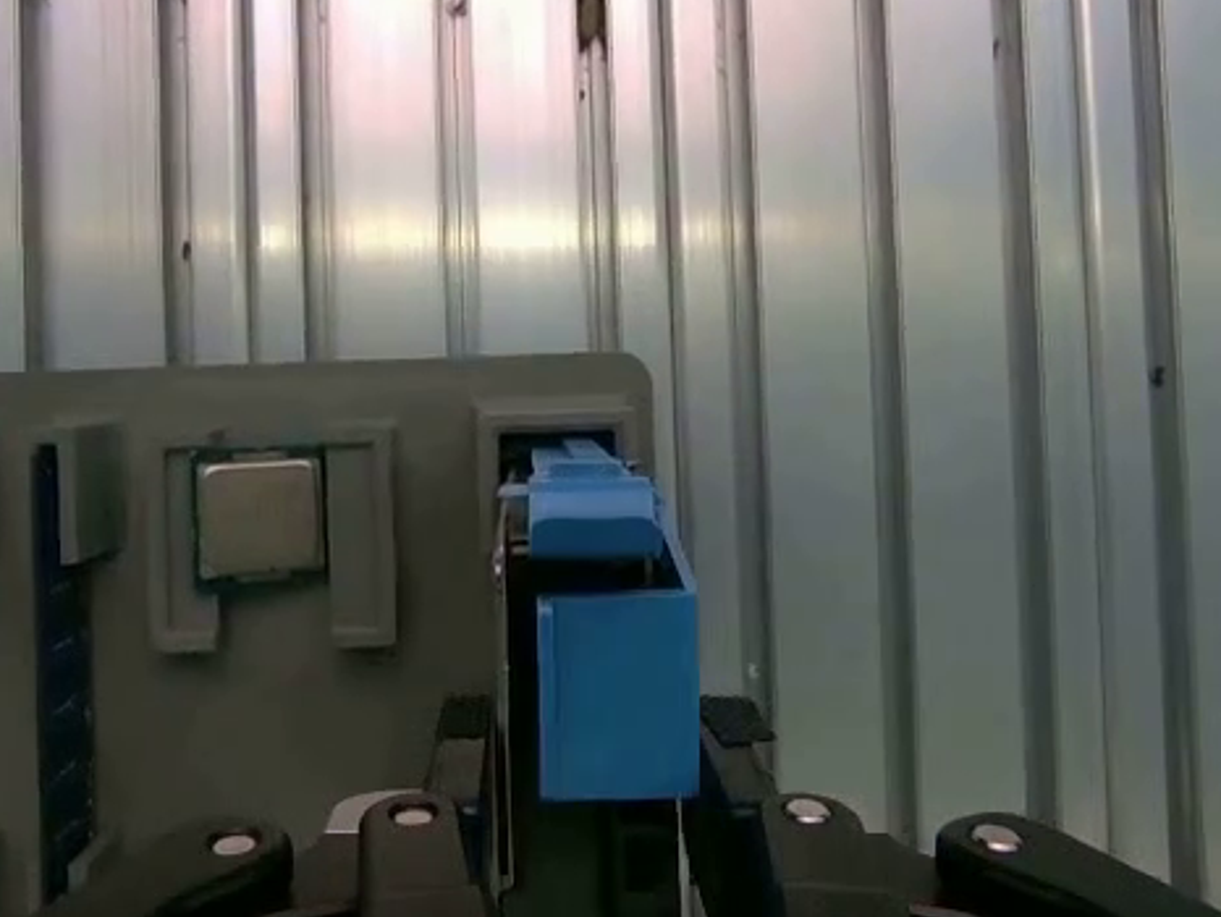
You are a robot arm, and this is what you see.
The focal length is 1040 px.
**Question:** To put the processor chip at 258,512 dead centre, is aiming the camera a bit more to the left the correct fix?
**Answer:** yes

**Question:** If x were measured rightward from the left edge, which of the processor chip at 258,512 and the image centre would have the higher x, the object or the centre?
**Answer:** the centre

**Question:** If the disk and the processor chip at 258,512 swapped places, would the disk look bigger to the camera afterward?
**Answer:** no

